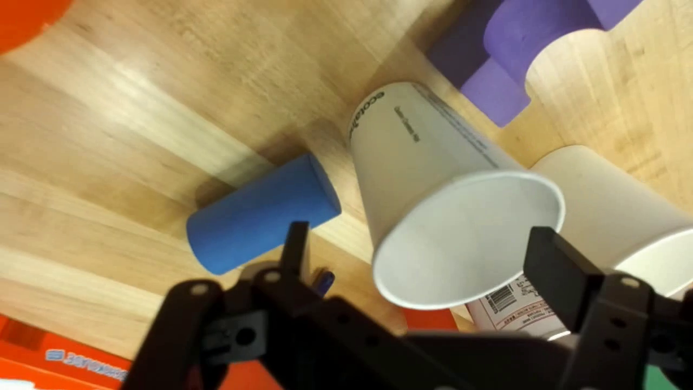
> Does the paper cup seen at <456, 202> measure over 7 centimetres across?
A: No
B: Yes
B: Yes
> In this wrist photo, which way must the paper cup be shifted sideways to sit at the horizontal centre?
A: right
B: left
B: left
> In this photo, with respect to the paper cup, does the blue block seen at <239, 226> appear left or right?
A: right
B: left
B: left
